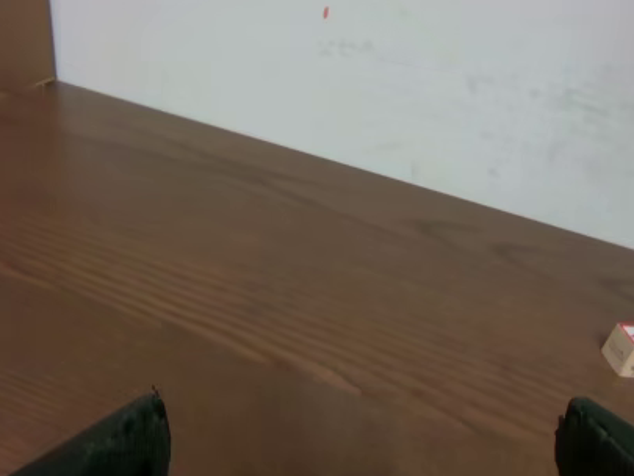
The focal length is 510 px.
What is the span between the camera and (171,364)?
32.2cm

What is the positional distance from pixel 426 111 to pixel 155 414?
523 millimetres

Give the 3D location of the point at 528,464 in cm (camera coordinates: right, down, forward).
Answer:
(12.7, 13.6, 29.2)

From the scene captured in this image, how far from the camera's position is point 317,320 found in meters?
0.378

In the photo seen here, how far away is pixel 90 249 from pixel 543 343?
364 mm

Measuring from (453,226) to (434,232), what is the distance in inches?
1.22

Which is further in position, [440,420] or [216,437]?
[440,420]

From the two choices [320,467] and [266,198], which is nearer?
[320,467]

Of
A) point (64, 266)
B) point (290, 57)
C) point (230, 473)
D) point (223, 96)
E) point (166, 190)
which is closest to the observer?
point (230, 473)

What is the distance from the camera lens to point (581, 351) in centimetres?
39.0

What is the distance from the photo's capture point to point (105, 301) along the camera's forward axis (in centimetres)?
36.3

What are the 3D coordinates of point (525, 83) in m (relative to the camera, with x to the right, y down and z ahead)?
(0.218, -0.162, 0.515)

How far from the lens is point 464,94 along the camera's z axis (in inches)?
21.27

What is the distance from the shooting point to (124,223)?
0.448 m

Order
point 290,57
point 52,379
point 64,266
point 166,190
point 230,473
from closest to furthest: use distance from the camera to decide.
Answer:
point 230,473
point 52,379
point 64,266
point 166,190
point 290,57

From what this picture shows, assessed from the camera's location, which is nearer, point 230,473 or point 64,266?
point 230,473

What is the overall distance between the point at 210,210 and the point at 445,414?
284mm

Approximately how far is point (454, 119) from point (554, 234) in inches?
6.90

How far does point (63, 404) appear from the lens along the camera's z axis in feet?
0.944

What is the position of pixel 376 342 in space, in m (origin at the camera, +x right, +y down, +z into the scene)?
(0.044, 0.075, 0.365)

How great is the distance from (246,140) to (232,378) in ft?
1.280

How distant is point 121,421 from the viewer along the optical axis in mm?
82

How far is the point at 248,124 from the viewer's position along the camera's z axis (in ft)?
2.107
